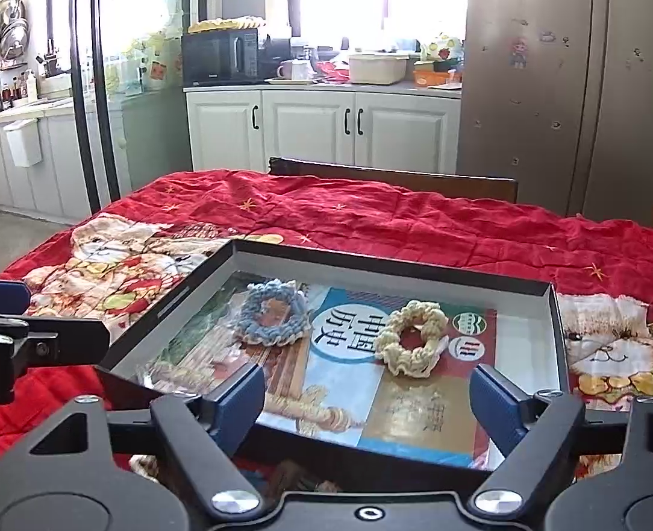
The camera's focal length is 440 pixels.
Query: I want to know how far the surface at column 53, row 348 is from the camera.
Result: Close to 5.8 inches.
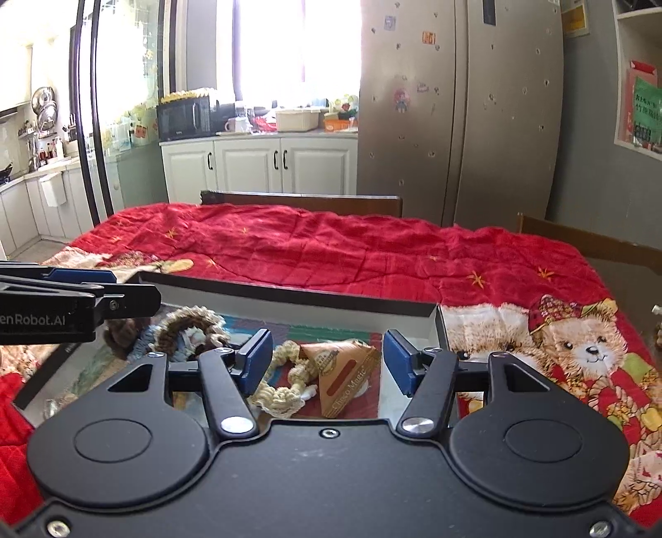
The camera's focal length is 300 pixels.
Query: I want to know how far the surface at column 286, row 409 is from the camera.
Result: Close to 7.3 inches.
